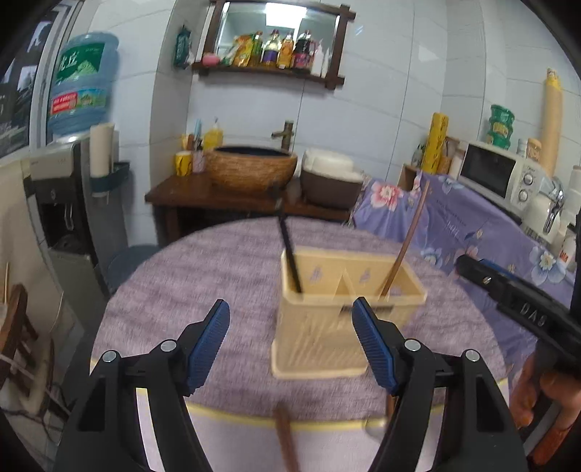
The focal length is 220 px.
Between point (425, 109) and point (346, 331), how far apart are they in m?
1.429

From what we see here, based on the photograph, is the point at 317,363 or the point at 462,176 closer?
the point at 317,363

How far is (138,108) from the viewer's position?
56.5 centimetres

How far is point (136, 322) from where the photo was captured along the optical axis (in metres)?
0.261

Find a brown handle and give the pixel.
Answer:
(286, 436)

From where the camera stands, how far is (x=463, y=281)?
0.644 m

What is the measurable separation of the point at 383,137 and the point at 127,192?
1323mm

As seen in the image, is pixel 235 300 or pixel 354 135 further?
pixel 354 135

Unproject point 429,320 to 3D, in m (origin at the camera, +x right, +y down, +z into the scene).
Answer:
(0.271, 0.150, 0.356)

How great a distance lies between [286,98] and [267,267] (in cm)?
93.8

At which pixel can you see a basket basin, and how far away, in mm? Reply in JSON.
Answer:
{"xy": [250, 171], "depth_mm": 729}

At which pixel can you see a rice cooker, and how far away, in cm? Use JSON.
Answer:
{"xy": [330, 178], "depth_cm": 70.7}

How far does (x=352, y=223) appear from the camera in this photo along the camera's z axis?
2.688ft

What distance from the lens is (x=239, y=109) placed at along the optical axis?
37.86 inches

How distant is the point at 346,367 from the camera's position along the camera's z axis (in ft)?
0.813

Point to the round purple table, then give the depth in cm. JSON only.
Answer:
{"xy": [217, 276], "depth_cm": 38.9}

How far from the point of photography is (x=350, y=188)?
0.740 metres

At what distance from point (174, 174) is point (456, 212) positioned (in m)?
1.303

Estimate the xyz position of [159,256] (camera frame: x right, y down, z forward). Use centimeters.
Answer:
(-27.0, 2.6, 40.2)

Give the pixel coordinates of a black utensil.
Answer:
[287, 246]

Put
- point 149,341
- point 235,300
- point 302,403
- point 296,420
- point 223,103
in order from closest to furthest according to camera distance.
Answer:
point 296,420
point 302,403
point 149,341
point 235,300
point 223,103

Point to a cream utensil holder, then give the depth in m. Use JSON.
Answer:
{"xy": [345, 309], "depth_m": 0.175}

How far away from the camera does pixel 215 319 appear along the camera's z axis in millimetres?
94
